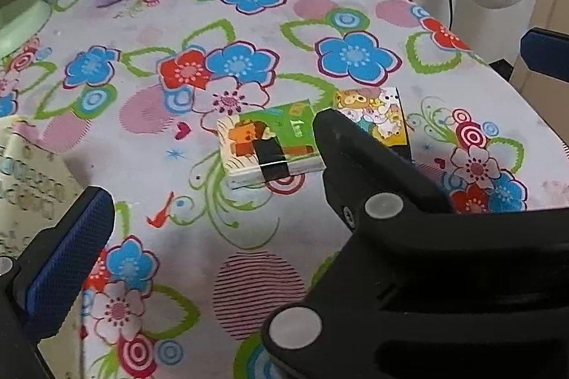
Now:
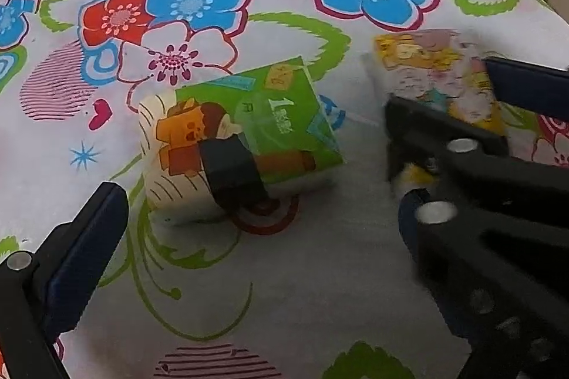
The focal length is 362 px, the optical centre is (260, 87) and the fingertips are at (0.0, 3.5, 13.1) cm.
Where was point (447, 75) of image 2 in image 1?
[375, 112]
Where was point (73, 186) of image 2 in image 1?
[170, 171]
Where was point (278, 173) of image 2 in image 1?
[295, 156]
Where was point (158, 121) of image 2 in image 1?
[229, 130]
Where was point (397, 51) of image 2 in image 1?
[345, 99]
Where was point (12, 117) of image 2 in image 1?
[113, 131]
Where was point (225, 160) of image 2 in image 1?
[266, 150]
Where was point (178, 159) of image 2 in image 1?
[241, 149]
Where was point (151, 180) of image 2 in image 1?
[226, 159]
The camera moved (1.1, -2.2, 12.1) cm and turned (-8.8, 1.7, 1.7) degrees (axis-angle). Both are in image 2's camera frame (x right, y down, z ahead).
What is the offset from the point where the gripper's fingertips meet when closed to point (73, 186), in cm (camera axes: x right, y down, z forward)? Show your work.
Match in image 1: (170, 171)
Lens distortion: too large to triangulate
Estimated depth ≈ 15.0 cm
Right of the camera ≈ -8.8 cm
Down from the camera ≈ 4.7 cm
Offset = (right, down, depth) - fingertips = (-8.8, 4.7, 15.0) - (0.0, 3.5, 13.1) = (-8.8, 1.2, 1.9) cm
Between the fingers? no
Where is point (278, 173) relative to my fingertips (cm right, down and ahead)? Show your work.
Match in image 1: (295, 156)
Lens distortion: small
With the camera's turn undone = (295, 156) rotated by (8.8, -1.7, -1.7) degrees = (285, 99)
Disparity in y = 99 - 173 = -74 px
Pixels from centre = 99 - 87 = 12 px
Depth = (focal length * move down - pixels from centre * move ahead) / disparity = (362 * (-2.2) - 12 * 12.1) / (-74) = (-796.4 - 145.2) / (-74) = -941.6 / (-74) = 12.7 cm
Right of the camera = (x - centre x) * depth / focal length = (278 - 260) * 12.7 / 362 = 0.6 cm
Down from the camera = (y - centre y) * depth / focal length = (173 - 87) * 12.7 / 362 = 3.0 cm
Offset = (right, down, depth) - fingertips = (0.6, 3.0, 12.7) - (0.0, 3.5, 13.1) = (0.6, -0.5, -0.4) cm
Between the fingers? yes
